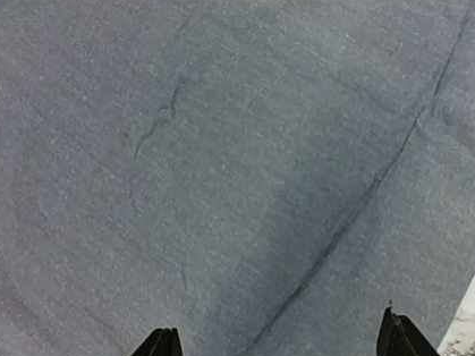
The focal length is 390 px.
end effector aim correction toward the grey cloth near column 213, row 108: 2.6 cm to the left, 2.4 cm up
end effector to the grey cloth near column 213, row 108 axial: 11.7 cm
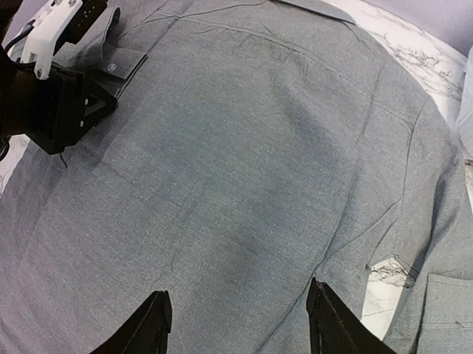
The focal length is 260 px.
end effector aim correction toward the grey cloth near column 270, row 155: 3.5 cm to the right, 0.5 cm up
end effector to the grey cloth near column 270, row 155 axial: 15.0 cm
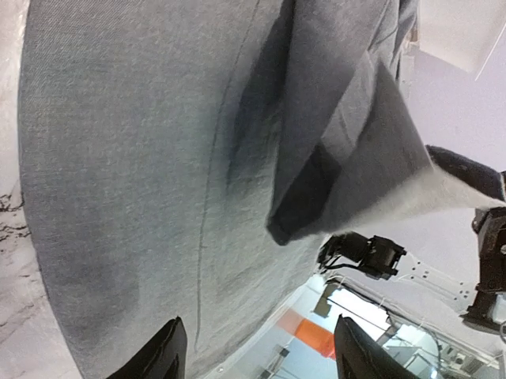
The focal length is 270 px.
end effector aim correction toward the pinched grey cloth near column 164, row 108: 3.3 cm to the left, 7.9 cm up
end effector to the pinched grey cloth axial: 2.5 cm
